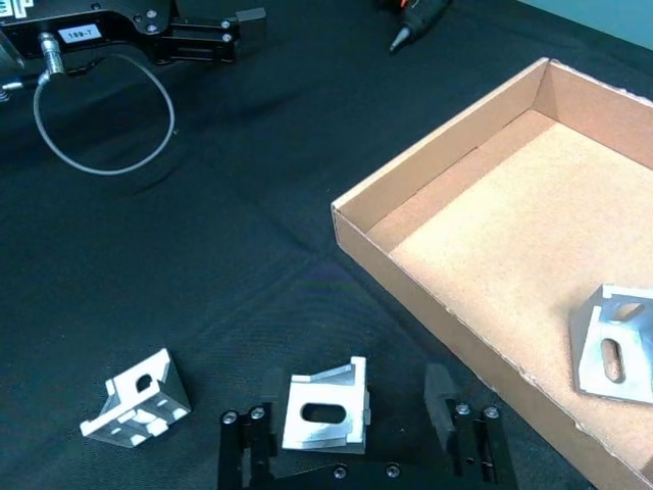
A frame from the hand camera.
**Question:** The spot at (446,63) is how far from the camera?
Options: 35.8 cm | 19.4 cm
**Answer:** 35.8 cm

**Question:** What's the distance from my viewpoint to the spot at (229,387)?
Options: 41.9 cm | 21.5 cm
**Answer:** 21.5 cm

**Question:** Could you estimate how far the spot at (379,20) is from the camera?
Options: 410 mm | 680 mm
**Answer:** 410 mm

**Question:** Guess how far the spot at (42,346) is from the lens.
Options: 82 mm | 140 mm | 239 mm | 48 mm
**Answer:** 239 mm

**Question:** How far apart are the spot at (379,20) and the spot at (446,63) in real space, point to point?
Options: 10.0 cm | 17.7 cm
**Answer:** 10.0 cm

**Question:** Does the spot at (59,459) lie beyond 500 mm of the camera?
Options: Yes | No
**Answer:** No

